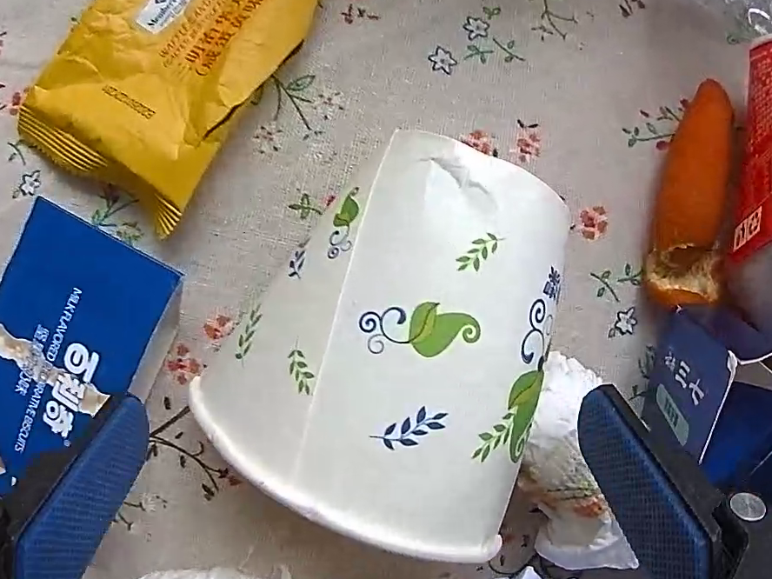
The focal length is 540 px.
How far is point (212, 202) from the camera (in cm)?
15.3
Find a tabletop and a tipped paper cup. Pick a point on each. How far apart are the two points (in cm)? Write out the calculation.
Tabletop: pixel (462, 21), depth ≈ 16.5 cm
Tipped paper cup: pixel (401, 351), depth ≈ 9.8 cm
Offset in the image plane ≈ 9.8 cm
Depth offset = 16.5 - 9.8 = 6.7 cm
Straight-line distance = √(offset in the image plane² + depth offset²) = √(9.8² + 6.7²) = 11.9 cm
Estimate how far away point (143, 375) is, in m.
0.133
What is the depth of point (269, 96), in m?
0.157
